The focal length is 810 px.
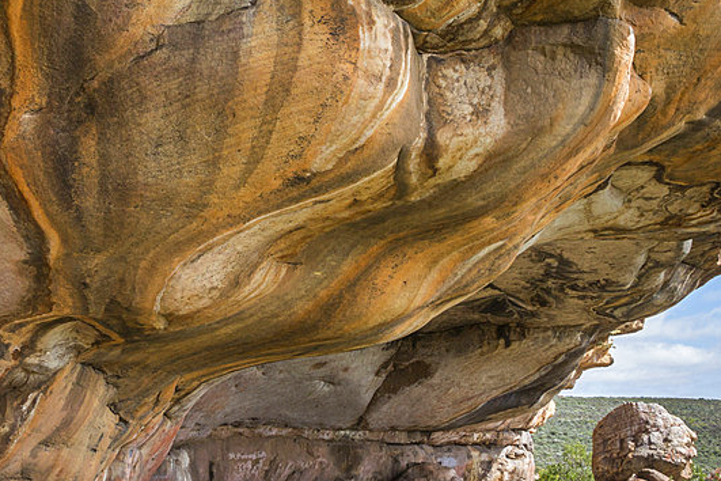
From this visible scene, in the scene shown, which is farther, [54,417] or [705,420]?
[705,420]

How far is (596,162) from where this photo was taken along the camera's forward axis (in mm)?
6136

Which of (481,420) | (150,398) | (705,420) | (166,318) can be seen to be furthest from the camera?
(705,420)

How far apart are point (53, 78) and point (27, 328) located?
5.56ft

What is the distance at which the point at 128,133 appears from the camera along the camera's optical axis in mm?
3833

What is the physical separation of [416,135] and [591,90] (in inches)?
45.6

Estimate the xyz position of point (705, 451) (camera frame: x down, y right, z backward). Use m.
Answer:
(6.85, 11.26, -28.78)

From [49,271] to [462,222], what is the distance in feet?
8.61

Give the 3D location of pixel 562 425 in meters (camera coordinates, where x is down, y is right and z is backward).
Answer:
(7.62, 8.32, -35.75)

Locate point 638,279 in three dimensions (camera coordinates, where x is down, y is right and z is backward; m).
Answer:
(0.42, 3.21, -9.89)

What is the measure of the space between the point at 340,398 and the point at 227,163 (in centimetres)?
733

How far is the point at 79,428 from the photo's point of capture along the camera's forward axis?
5632mm

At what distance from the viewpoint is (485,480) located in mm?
14121

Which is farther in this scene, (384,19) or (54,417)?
(54,417)

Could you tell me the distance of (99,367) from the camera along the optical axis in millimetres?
5539

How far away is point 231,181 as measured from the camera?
4095 mm

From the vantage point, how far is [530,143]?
16.4 feet

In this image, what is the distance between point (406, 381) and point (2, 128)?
27.4ft

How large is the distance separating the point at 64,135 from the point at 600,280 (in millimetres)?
7351

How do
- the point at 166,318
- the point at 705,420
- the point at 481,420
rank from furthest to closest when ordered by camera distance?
1. the point at 705,420
2. the point at 481,420
3. the point at 166,318

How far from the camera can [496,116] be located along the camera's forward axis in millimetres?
4832

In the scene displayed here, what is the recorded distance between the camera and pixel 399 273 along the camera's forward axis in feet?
19.1

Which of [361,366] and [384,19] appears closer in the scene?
[384,19]
